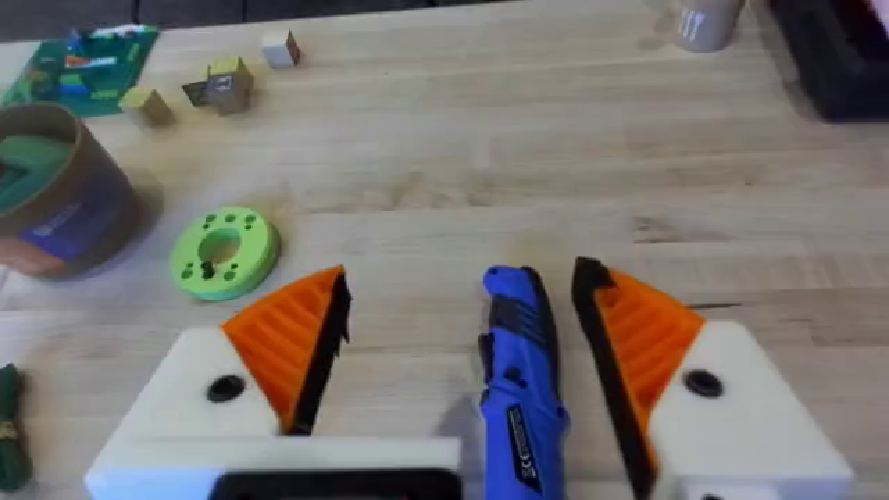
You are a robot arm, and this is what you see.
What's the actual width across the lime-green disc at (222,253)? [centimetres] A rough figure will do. About 9 centimetres
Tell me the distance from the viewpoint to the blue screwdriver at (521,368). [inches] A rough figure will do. About 13 inches
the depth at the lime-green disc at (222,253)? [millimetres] About 455 millimetres
